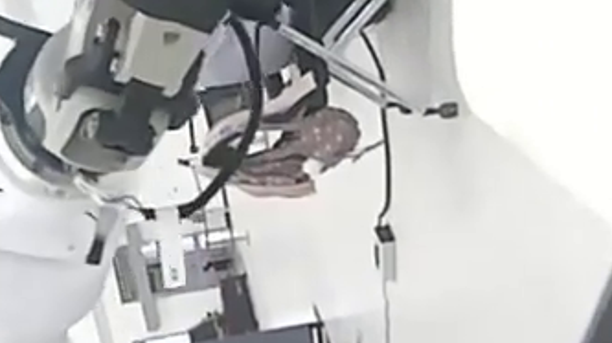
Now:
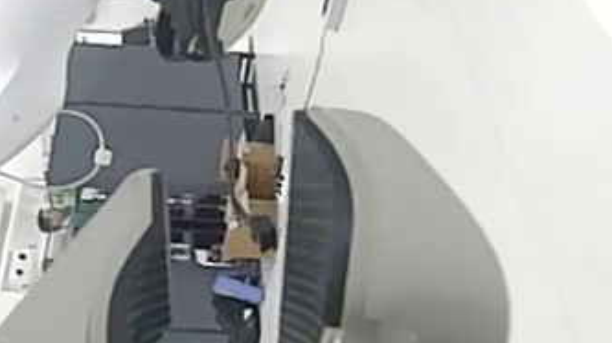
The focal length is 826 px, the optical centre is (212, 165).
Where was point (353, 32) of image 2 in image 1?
[411, 277]
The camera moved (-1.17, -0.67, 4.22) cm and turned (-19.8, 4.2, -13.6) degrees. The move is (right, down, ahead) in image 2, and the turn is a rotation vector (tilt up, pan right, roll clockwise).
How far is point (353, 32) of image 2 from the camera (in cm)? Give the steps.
Match in image 1: (411, 277)
Lens distortion: small
Without the rotation = (411, 277) rotated by (19.8, -4.2, 13.6) degrees = (351, 28)
Disparity in y = 28 - 32 = -4 px, too small to triangulate
Depth by eye ≈ 361.7 cm
